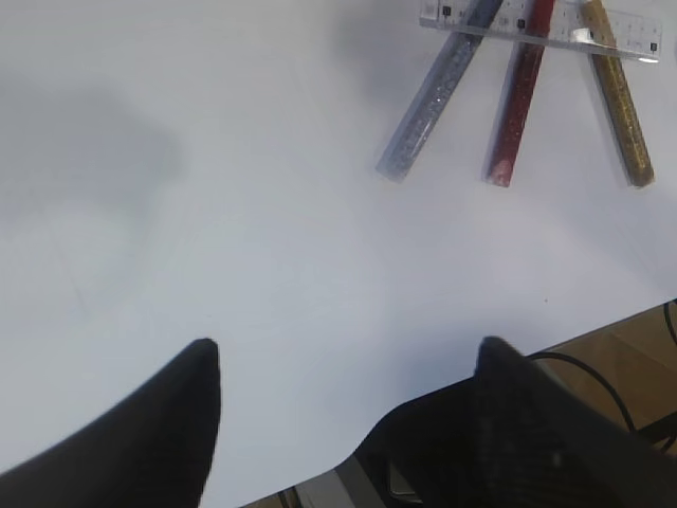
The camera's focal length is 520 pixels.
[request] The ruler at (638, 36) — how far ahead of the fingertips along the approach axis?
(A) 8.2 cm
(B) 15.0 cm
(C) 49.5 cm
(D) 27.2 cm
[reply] D
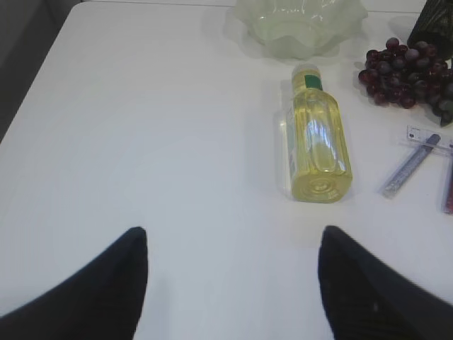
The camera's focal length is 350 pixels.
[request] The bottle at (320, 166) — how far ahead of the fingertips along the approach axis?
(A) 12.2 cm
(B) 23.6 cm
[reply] B
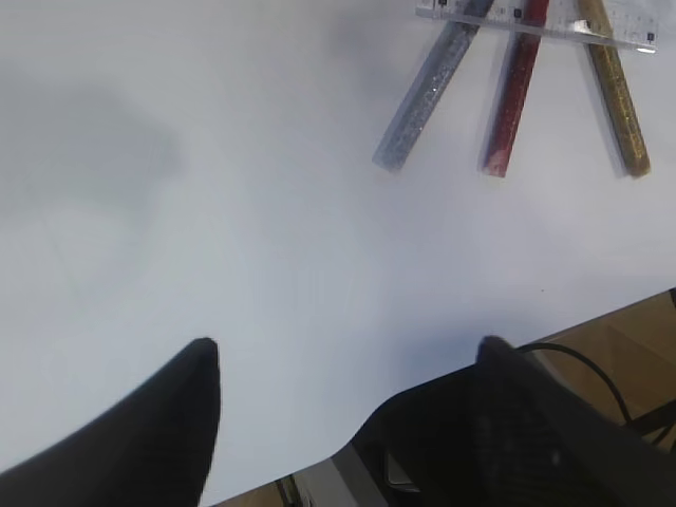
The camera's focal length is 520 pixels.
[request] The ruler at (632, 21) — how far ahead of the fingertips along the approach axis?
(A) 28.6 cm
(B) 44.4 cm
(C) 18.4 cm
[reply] A
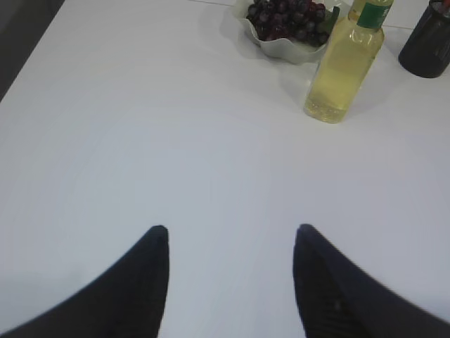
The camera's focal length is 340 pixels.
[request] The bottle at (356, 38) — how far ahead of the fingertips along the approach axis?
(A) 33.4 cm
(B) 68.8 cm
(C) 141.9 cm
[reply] A
